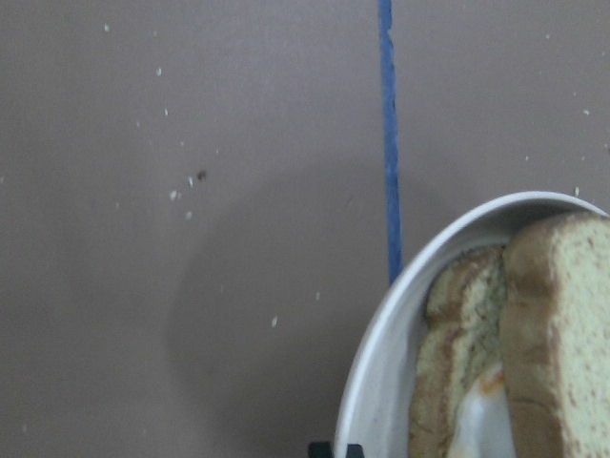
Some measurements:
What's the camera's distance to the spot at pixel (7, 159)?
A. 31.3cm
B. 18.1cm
B
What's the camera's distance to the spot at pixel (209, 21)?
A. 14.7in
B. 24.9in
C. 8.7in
C
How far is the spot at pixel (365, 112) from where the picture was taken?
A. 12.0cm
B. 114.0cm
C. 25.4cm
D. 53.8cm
C
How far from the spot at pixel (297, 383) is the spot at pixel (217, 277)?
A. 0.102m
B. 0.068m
B
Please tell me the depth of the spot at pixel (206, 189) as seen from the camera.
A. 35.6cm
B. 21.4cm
B
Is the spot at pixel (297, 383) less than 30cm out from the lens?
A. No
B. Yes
B
